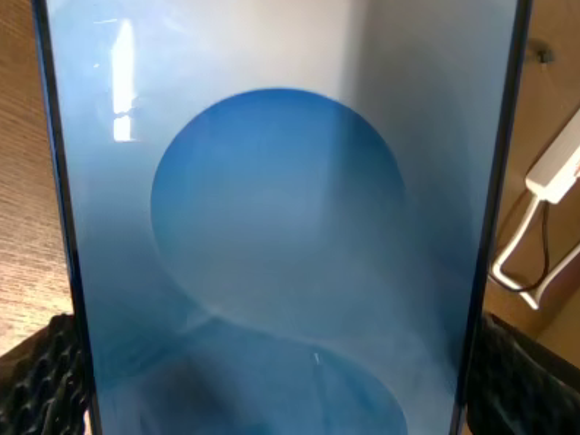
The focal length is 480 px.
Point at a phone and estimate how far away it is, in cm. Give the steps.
Location: (282, 47)
Edge pixels: (56, 172), (501, 172)
Apparent span = 501 − 56 = 445 px
Physical span ≈ 7.6 cm
Distance = focal length × physical span / apparent span = 480 × 7.6 / 445 = 8.2 cm
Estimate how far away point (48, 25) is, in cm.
7.3
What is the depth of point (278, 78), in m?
0.077
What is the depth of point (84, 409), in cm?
9.0
